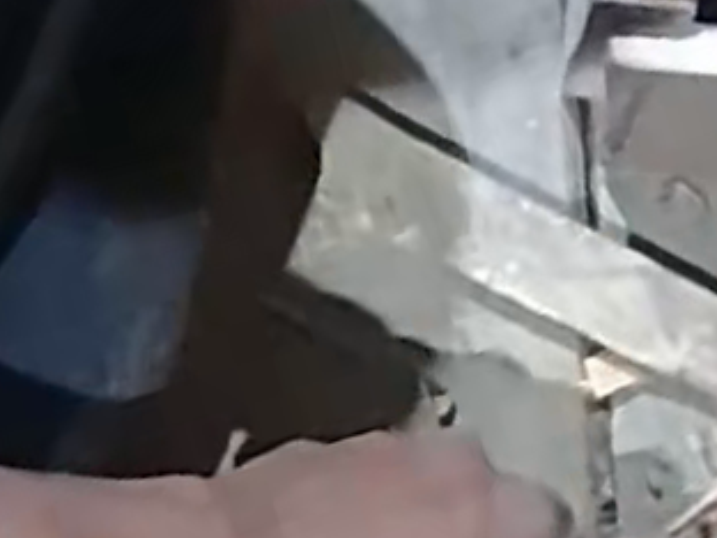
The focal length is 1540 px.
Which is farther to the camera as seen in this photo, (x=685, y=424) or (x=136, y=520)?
(x=685, y=424)

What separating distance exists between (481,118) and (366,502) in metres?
0.165

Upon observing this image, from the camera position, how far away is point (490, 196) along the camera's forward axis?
0.489 m

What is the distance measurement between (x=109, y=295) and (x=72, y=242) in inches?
0.67

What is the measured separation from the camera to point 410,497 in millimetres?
407

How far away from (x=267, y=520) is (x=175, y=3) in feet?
0.417

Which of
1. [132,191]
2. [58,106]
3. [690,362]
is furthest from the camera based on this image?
[690,362]

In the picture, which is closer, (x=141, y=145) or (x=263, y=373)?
(x=141, y=145)

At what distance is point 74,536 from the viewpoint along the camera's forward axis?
34.9 cm

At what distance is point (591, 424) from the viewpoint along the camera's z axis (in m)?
0.494

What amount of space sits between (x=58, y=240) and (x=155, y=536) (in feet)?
0.241

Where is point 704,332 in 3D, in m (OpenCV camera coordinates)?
(0.109, 0.020, 0.481)

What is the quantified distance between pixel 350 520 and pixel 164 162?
10.2 centimetres

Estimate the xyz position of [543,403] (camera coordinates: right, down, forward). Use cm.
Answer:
(6.0, 4.3, 49.5)

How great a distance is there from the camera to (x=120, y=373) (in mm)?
390

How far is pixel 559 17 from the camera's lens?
0.515 metres

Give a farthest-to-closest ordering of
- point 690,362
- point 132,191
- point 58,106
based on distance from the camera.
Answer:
point 690,362 → point 132,191 → point 58,106

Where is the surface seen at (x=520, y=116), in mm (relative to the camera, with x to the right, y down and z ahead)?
(54, -51, 515)

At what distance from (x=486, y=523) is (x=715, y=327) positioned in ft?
0.383

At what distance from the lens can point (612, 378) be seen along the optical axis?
493mm

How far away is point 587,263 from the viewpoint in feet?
1.596

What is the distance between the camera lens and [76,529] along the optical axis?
351 mm

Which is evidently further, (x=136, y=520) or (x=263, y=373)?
(x=263, y=373)
